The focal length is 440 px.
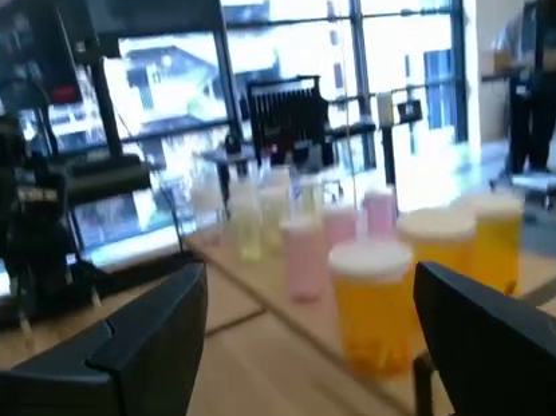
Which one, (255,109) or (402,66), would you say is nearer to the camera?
(255,109)

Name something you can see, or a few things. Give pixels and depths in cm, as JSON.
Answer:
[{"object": "orange bottles", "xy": [375, 305], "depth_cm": 22.0}]

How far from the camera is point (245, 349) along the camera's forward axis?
53.4 cm

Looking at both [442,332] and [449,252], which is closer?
[442,332]

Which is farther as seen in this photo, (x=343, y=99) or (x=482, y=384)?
(x=343, y=99)

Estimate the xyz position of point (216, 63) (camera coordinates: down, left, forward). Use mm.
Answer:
(-1239, 526, 3713)

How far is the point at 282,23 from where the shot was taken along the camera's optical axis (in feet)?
12.560

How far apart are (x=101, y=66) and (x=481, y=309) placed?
158.8 centimetres

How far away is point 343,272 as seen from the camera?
0.223 meters

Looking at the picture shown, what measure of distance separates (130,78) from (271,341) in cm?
342.4

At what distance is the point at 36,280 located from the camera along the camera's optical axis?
27.25 inches

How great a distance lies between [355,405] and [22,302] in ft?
1.799

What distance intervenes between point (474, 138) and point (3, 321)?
14.485 feet

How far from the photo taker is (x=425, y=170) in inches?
154.83

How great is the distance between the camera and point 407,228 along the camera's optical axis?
26.3cm

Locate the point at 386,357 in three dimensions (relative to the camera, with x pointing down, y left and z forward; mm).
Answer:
(79, -57, 229)

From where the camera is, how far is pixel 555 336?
67mm

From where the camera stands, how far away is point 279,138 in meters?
2.853
